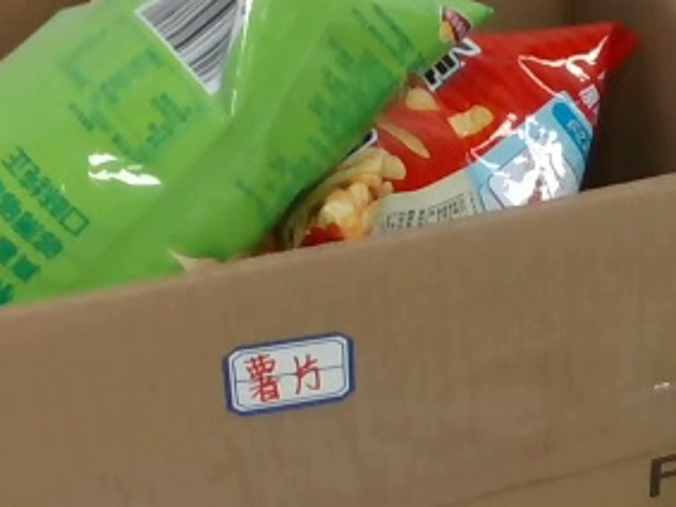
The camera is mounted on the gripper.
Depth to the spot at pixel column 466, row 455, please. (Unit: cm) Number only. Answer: 46.4
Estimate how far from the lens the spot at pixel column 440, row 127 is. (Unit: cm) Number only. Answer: 50.7
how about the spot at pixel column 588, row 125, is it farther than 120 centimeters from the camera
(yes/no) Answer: no
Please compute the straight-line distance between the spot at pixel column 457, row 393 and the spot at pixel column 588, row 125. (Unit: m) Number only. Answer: 0.142
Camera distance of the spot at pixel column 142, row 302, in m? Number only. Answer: 0.399
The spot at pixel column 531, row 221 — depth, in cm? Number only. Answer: 41.3
